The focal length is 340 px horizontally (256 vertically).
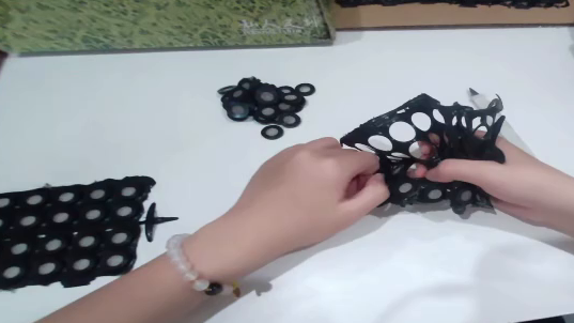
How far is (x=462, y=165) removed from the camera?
8.20 inches

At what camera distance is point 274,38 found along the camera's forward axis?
405 mm

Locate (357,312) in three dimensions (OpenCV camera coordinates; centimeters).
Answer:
(4.8, 14.8, 24.5)

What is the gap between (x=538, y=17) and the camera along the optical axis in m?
0.351

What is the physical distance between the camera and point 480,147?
0.681 ft

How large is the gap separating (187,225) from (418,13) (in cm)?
37.5

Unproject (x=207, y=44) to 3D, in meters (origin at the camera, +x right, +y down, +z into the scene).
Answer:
(-0.068, -0.154, 0.424)

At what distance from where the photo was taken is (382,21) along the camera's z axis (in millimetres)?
399

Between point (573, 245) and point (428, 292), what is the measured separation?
130mm

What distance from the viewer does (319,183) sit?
237 millimetres

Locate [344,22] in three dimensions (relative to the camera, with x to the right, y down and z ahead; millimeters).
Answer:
(65, -204, 409)

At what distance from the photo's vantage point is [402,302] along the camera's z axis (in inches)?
9.34

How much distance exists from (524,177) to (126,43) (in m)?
0.407

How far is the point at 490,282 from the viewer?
0.222m

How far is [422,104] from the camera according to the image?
0.778 ft
